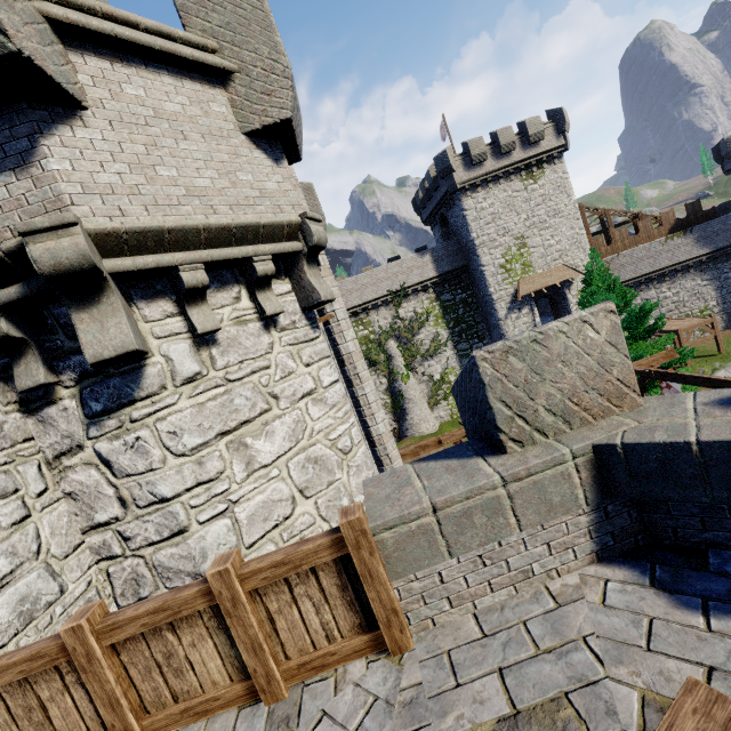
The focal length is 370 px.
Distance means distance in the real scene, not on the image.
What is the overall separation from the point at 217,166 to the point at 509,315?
102 feet

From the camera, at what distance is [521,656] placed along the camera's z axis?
262 centimetres

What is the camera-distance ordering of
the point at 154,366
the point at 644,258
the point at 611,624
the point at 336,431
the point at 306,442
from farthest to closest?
the point at 644,258, the point at 336,431, the point at 306,442, the point at 154,366, the point at 611,624

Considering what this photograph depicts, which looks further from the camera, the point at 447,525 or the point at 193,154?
the point at 193,154

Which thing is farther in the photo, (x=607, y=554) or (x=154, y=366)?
(x=154, y=366)

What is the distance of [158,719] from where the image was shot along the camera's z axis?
297 centimetres

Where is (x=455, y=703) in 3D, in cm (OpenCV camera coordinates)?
(61, 228, 247)

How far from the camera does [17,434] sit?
4059 millimetres

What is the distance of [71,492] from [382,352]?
3097 centimetres

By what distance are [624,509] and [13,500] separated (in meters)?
5.86

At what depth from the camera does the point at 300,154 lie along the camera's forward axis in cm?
645

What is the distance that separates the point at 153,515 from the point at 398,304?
31.5m

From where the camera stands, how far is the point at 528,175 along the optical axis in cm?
3128

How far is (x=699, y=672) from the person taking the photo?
216 cm

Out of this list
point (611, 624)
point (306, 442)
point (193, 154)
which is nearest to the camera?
point (611, 624)

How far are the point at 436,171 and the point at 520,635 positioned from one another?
1332 inches

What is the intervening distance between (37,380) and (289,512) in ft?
11.2

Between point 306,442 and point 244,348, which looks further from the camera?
point 306,442

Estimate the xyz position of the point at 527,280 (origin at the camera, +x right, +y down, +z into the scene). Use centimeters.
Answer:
(1414, -744, 3197)

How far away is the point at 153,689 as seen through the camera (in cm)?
300

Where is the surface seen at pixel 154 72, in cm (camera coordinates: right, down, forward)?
(-261, -363, 453)

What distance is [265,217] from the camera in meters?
5.32

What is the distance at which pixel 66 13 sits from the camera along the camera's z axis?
376 cm
